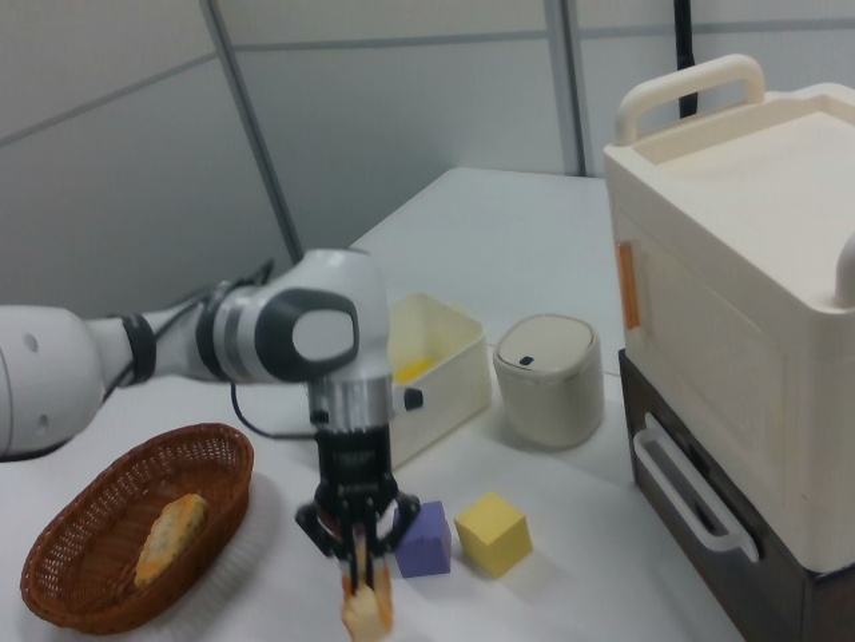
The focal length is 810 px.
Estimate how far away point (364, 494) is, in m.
0.83
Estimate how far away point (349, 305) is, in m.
0.76
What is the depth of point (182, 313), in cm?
76.9
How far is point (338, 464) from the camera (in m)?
0.80
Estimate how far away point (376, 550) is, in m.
0.83
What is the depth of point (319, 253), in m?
0.78
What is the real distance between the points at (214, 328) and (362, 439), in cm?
18.0
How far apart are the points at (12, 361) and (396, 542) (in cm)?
43.6
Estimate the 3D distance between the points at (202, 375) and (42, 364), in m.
0.25
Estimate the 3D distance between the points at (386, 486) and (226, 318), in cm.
24.1
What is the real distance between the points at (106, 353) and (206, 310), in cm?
10.1
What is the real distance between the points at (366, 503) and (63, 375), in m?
0.36
